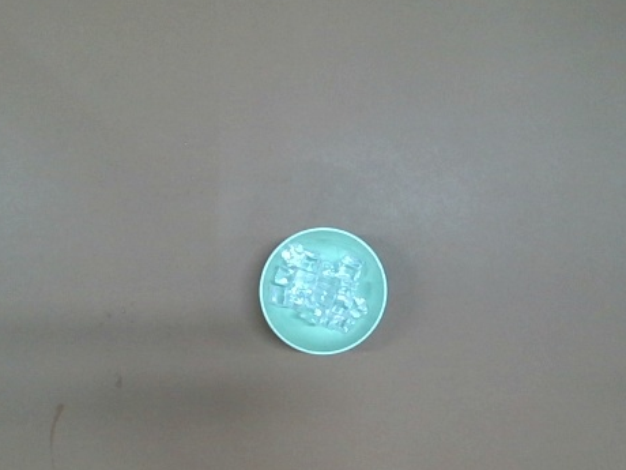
Q: How much is the width of the green bowl, in centimetres? Just the number.
A: 13.8
Q: what is distance of the green bowl to the camera
Answer in centimetres. Just the number.
A: 57.7
